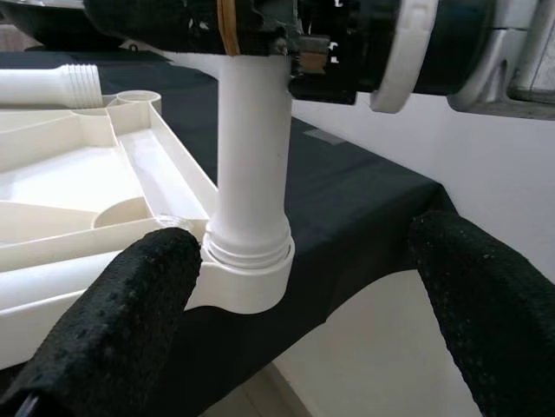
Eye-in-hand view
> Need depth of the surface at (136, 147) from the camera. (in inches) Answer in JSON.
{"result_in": 14}
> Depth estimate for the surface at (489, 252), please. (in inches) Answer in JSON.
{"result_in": 3}
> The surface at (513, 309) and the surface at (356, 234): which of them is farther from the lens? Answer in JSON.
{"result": "surface at (356, 234)"}
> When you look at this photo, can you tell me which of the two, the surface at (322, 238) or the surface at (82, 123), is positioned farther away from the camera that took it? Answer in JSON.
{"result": "surface at (82, 123)"}
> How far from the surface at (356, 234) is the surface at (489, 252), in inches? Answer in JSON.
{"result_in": 9}
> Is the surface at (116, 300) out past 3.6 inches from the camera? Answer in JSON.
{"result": false}
